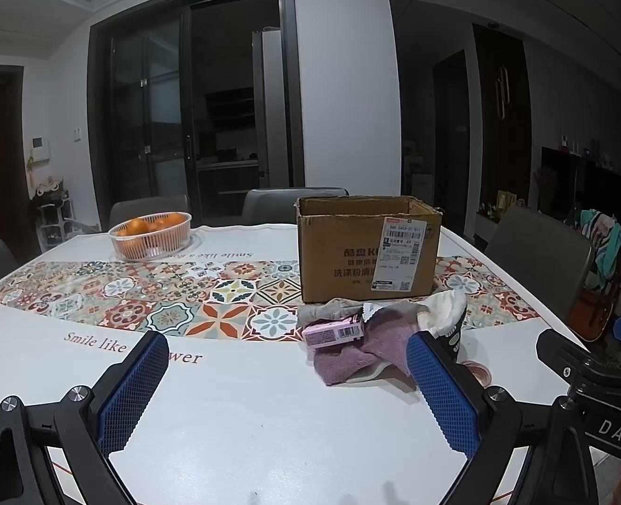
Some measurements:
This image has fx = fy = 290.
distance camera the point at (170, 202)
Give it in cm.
97.3 centimetres
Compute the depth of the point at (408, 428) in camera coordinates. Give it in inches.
9.7 inches
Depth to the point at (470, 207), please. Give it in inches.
106.2 inches
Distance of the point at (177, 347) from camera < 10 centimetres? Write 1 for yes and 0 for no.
0
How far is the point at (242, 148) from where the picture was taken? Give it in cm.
369.9 centimetres
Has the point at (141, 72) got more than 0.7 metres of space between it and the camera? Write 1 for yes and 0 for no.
1
